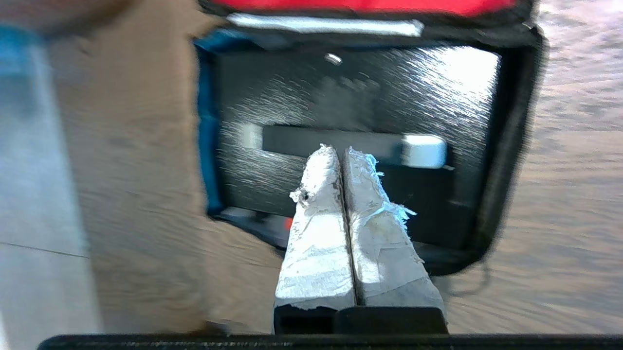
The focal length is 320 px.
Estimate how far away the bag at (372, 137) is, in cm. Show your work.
Real span ≈ 30.4 cm
Opposite edges: (199, 137), (527, 137)
Apparent span = 527 - 199 = 328 px
Distance from the camera = focal length × real span / apparent span = 320 × 30.4 / 328 = 29.7 cm
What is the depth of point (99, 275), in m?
0.73
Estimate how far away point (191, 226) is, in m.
0.59
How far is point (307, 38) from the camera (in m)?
0.29
